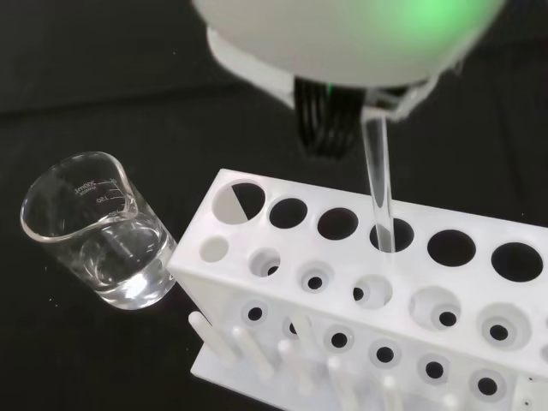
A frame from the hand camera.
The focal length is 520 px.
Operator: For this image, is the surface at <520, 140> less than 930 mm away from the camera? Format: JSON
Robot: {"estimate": true}
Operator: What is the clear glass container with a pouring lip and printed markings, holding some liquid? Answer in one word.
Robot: Beaker
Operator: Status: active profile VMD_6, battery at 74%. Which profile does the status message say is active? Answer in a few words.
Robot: Profile VMD_6
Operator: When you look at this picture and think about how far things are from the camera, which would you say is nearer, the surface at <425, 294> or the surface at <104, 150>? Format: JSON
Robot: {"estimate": "surface at <425, 294>"}
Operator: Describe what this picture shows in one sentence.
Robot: A gripper holds a clear glass tube over a white plastic rack with round holes, beside a glass beaker of clear liquid on a black surface.
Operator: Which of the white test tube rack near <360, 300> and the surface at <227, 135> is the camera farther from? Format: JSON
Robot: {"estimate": "surface at <227, 135>"}
